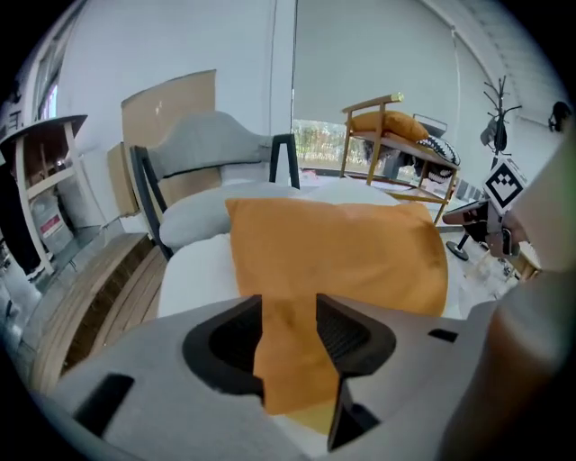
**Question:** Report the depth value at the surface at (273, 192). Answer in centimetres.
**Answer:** 43.0

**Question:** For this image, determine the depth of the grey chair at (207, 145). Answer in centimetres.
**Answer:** 47.5

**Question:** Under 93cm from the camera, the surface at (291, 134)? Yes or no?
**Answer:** yes

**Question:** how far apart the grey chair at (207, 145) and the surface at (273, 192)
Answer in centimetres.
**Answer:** 38.6

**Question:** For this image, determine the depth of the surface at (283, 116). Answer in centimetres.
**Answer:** 51.2

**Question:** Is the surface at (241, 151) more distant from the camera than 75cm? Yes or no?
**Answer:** no

